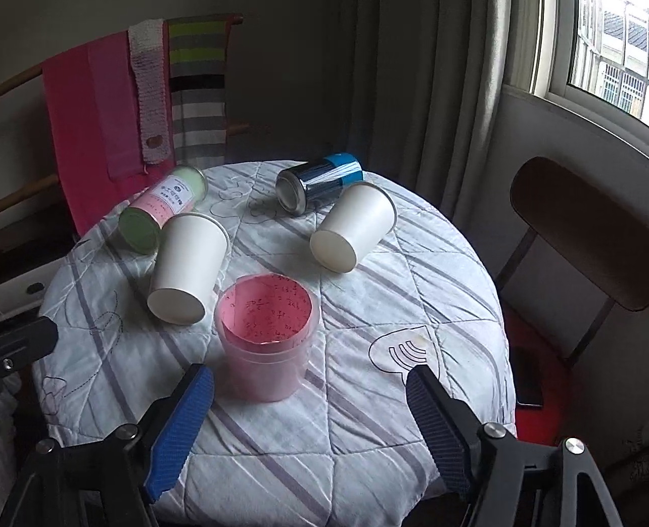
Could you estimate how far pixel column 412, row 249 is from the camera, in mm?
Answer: 355 millimetres
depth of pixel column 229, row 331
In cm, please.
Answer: 16.5 centimetres
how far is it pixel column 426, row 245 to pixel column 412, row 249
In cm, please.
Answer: 2.3 centimetres
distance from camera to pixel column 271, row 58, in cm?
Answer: 119.2 centimetres
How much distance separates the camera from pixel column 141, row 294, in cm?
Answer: 27.6 centimetres
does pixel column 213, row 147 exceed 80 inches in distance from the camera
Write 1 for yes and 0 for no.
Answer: 0
